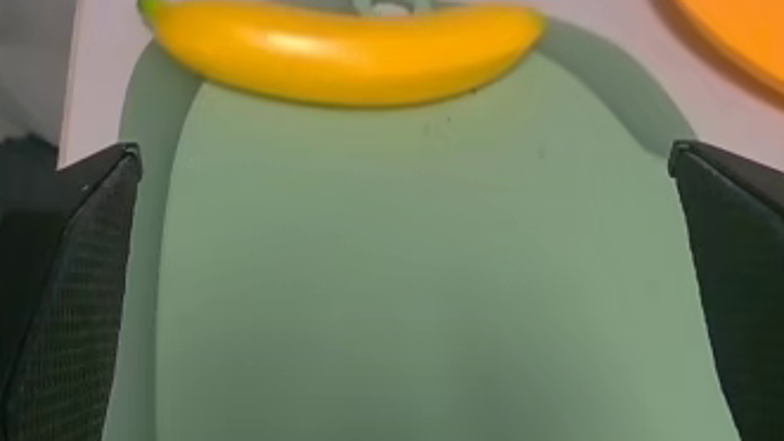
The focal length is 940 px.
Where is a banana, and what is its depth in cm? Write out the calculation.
Position in the image: (245, 43)
Edge pixels: (165, 47), (518, 59)
Size in the image = sqrt((518 - 165)^2 + (59 - 47)^2) = 353 px
True size ≈ 13.3 cm
Depth = focal length * true size / size in the image = 940 * 13.3 / 353 = 35.4 cm
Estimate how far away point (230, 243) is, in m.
0.29
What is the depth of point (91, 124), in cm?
32.2
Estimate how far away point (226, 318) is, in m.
0.27
